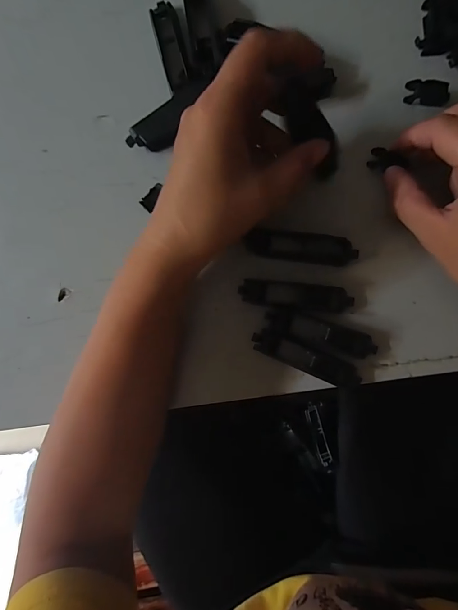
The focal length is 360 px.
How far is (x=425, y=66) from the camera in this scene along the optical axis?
245 millimetres

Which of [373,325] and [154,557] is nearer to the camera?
[373,325]

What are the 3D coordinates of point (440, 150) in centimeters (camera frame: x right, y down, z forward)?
(11.9, -8.7, 20.0)

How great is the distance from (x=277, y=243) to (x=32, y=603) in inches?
9.63

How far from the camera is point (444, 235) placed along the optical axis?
0.678ft

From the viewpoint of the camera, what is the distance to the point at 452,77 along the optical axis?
0.24m

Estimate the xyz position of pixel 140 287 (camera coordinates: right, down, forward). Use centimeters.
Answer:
(-4.7, -0.9, 18.9)

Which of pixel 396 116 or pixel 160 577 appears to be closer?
pixel 396 116

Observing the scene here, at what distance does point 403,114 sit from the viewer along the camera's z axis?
242mm

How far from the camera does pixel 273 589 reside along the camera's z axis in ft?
0.99

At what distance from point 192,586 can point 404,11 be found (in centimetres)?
55.1

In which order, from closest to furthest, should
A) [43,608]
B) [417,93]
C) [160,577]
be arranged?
[43,608], [417,93], [160,577]

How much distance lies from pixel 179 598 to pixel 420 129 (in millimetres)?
479

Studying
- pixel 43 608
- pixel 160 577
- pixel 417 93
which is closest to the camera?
pixel 43 608

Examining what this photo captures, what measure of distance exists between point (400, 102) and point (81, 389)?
0.906 ft

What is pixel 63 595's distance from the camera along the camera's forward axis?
7.14 inches

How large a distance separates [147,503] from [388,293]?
338 mm

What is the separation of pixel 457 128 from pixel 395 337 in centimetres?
12.8

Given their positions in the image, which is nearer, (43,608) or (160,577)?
(43,608)

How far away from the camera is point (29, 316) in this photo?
0.845 ft

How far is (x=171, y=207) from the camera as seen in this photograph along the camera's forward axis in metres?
0.18

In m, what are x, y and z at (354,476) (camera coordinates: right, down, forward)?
(0.135, 0.185, 0.383)

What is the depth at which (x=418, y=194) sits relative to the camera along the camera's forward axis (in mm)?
217
